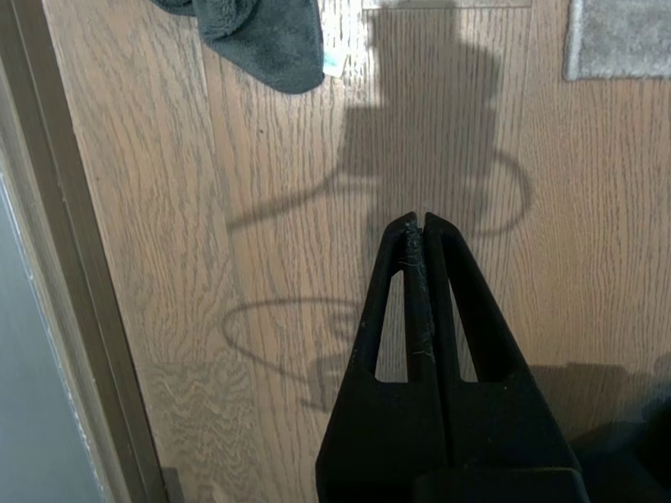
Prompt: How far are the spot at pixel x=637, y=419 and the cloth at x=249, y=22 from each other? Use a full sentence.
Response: Taking depth into account, the spot at pixel x=637, y=419 and the cloth at x=249, y=22 are 53.3 cm apart.

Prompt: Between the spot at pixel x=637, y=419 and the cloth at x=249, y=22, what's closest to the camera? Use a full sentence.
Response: Of the spot at pixel x=637, y=419 and the cloth at x=249, y=22, the camera is closer to the cloth at x=249, y=22.

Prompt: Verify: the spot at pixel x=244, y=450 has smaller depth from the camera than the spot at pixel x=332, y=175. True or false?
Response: False

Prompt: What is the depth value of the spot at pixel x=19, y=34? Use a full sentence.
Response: The camera is separated from the spot at pixel x=19, y=34 by 37.8 cm.

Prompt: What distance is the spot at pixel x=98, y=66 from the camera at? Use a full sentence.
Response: The camera sees the spot at pixel x=98, y=66 at a depth of 41.3 cm.

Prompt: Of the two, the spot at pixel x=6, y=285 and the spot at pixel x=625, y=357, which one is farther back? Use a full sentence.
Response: Measured from the camera, the farther of the spot at pixel x=6, y=285 and the spot at pixel x=625, y=357 is the spot at pixel x=625, y=357.

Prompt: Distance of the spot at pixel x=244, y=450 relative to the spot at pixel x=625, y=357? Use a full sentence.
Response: The Euclidean distance from the spot at pixel x=625, y=357 to the spot at pixel x=244, y=450 measures 42.1 cm.

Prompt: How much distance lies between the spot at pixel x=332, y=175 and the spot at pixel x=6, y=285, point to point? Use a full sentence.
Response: From the spot at pixel x=332, y=175 to the spot at pixel x=6, y=285 it is 26.1 cm.

